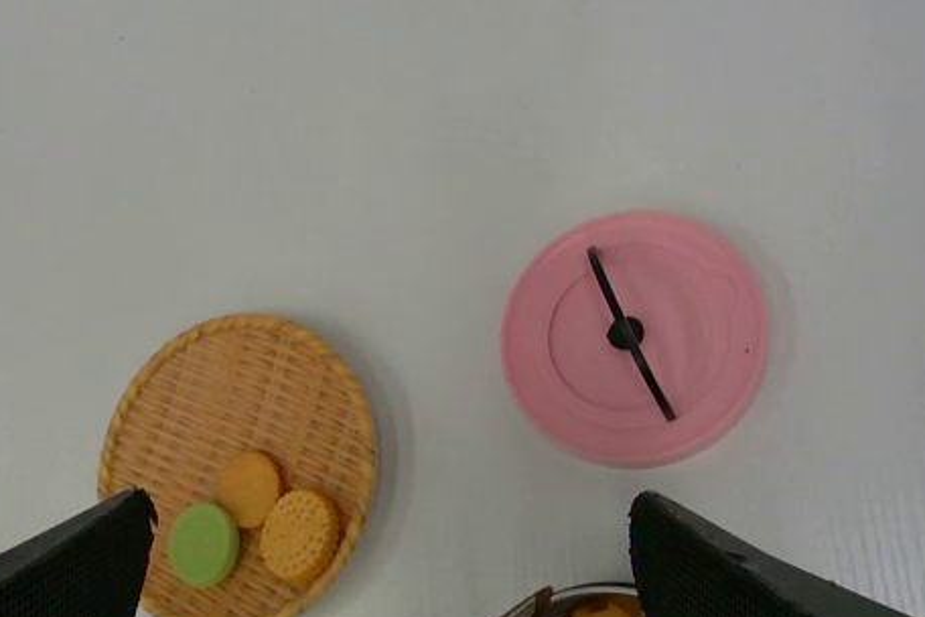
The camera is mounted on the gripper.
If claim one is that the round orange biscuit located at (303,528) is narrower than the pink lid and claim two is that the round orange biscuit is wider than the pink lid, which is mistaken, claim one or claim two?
claim two
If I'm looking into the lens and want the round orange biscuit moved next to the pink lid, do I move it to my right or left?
left
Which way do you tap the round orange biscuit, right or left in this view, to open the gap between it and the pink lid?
left
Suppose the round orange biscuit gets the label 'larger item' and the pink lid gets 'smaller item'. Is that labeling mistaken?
yes
